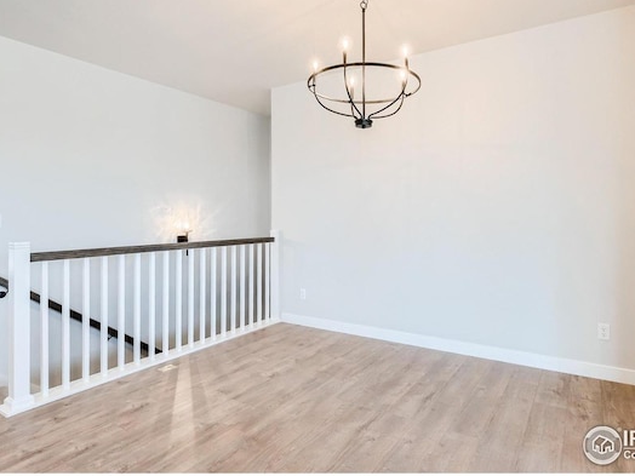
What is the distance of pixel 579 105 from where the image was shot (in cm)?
267

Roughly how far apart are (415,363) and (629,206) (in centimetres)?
188

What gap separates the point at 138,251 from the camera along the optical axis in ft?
10.0

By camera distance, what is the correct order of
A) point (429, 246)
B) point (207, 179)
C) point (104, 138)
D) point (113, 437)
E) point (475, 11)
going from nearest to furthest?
point (113, 437)
point (475, 11)
point (429, 246)
point (104, 138)
point (207, 179)

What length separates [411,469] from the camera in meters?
1.79

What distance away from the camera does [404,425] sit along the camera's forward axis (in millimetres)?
2169

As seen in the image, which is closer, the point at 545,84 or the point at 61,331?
the point at 545,84

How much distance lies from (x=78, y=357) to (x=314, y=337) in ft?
7.35

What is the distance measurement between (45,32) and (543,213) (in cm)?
407

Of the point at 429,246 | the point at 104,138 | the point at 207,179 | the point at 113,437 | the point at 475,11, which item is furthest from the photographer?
the point at 207,179

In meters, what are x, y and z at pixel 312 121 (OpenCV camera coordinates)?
(-0.05, -1.20, 4.06)

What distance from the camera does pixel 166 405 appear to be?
2478 millimetres

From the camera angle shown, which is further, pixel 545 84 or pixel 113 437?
pixel 545 84

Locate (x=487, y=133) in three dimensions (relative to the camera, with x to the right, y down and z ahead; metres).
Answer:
(1.36, -0.83, 3.05)

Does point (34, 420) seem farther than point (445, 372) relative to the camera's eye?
No

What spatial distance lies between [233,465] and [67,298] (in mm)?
1656

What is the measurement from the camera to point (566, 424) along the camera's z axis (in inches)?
83.4

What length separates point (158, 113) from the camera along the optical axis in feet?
14.4

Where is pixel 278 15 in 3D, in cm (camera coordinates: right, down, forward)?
(-28, -159, 280)

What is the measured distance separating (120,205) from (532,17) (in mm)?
3990

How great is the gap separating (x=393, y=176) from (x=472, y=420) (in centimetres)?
210

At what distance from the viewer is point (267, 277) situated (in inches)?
169

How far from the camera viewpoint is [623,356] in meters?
2.61
